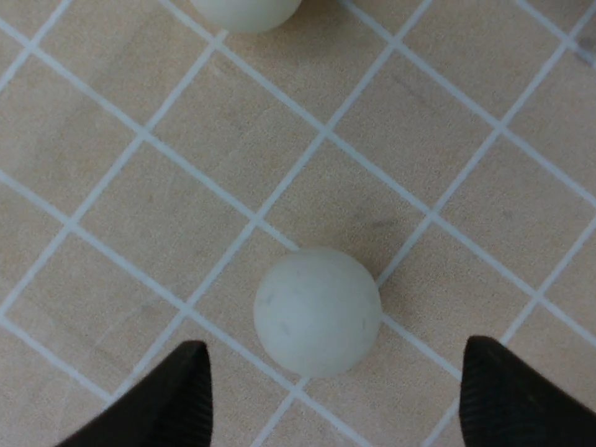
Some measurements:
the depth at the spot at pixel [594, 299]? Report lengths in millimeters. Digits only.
199

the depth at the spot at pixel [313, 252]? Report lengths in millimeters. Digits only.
177

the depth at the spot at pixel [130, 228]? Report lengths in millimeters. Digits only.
194

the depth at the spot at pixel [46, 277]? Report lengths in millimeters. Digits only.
194

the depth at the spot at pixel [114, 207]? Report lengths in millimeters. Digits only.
194

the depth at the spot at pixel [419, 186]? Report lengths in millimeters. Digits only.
197

